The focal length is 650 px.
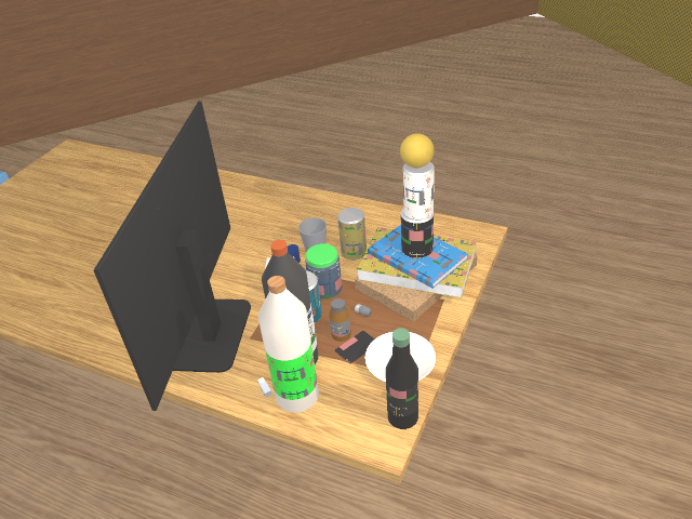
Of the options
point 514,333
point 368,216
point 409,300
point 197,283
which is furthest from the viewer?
point 514,333

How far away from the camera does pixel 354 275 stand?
5.260 ft

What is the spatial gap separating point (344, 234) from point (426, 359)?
0.396m

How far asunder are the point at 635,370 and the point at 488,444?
66.8cm

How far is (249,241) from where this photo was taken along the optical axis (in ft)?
5.699

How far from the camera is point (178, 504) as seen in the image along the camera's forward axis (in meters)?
2.161

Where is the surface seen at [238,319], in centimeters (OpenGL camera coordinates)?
(-24.7, -13.8, -149.8)

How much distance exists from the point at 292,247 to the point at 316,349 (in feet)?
1.146

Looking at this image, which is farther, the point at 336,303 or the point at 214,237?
the point at 214,237

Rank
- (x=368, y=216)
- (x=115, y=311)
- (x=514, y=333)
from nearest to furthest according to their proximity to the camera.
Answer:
1. (x=115, y=311)
2. (x=368, y=216)
3. (x=514, y=333)

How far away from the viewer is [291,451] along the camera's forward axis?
7.504ft

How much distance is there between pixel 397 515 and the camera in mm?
2078

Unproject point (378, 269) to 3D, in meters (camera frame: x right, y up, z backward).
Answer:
(0.076, -0.024, -1.511)

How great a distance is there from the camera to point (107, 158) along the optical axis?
83.99 inches

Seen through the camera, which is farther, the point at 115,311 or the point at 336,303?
the point at 336,303

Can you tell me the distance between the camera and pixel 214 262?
1.518 m

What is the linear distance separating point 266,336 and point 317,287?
0.284m

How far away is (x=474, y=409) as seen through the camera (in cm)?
236.9

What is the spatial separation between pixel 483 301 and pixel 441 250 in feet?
4.376

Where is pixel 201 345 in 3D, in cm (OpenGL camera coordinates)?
(-31.9, -19.0, -144.4)

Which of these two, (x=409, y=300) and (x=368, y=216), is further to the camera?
(x=368, y=216)

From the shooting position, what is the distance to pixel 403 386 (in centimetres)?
116.8

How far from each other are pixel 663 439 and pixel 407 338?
1.547m
